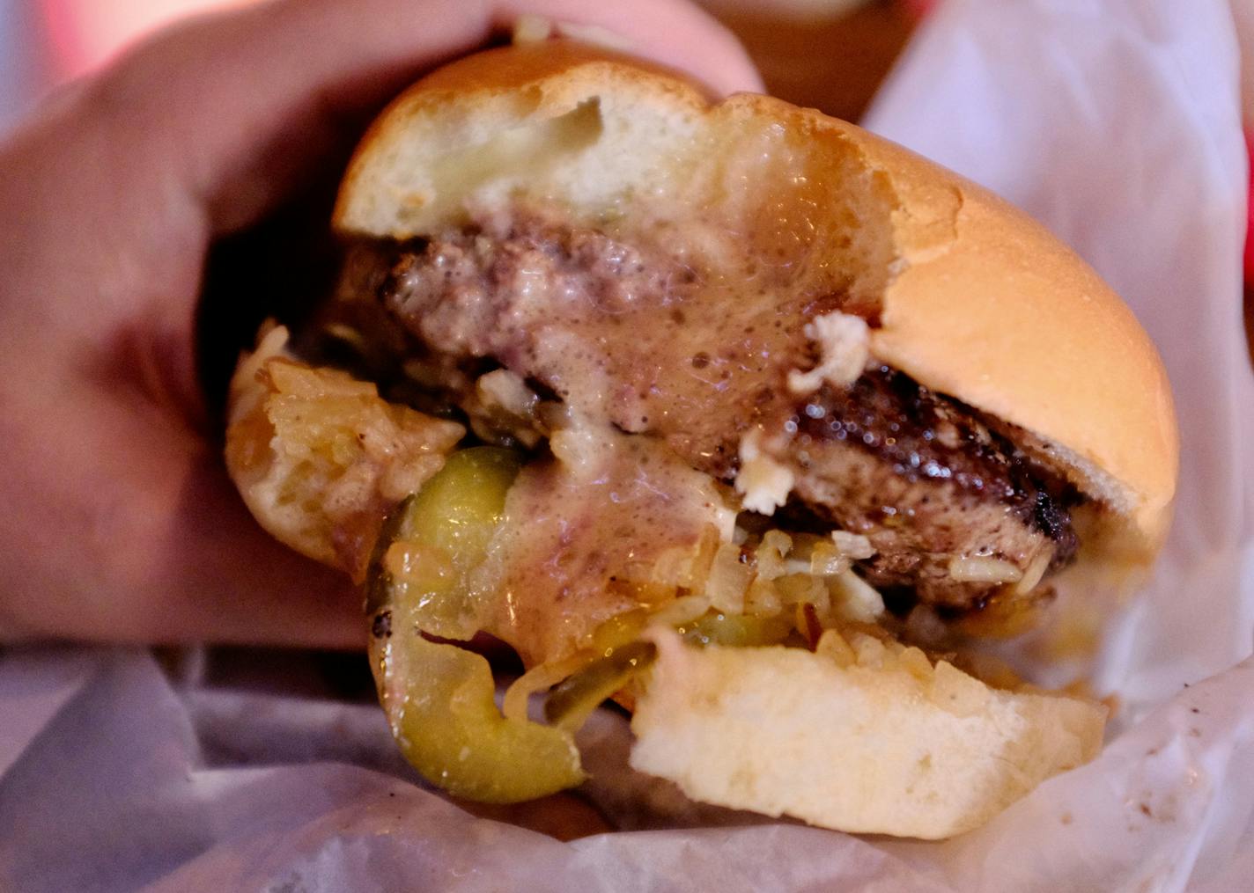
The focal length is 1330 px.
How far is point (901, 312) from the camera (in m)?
0.141
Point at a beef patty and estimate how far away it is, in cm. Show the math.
Location: (727, 389)
Opposite edges: (361, 243), (1073, 544)
Size in the image = sqrt((1073 - 361)^2 + (544 - 243)^2) = 773 px
Actual size ≈ 8.9 cm
Depth = focal length * actual size / size in the image = 1330 * 8.9 / 773 = 15.3 cm
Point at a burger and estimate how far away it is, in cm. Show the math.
Location: (709, 446)
Opposite edges: (272, 325), (1108, 596)
Size in the image = sqrt((1108 - 272)^2 + (596 - 325)^2) = 879 px
Actual size ≈ 10.0 cm
Depth = focal length * actual size / size in the image = 1330 * 10.0 / 879 = 15.1 cm
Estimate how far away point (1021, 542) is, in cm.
15.4
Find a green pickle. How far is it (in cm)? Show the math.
Location: (452, 673)
Opposite edges: (426, 482), (482, 801)
Size in the image = sqrt((482 - 426)^2 + (801 - 482)^2) = 324 px
Actual size ≈ 3.6 cm
Depth = focal length * actual size / size in the image = 1330 * 3.6 / 324 = 14.8 cm
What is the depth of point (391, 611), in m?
0.147
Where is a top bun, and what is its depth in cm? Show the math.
Location: (805, 216)
Opposite edges: (416, 85), (1169, 398)
Size in the image = sqrt((1169 - 416)^2 + (398 - 85)^2) = 815 px
Actual size ≈ 9.2 cm
Depth = focal length * actual size / size in the image = 1330 * 9.2 / 815 = 15.0 cm
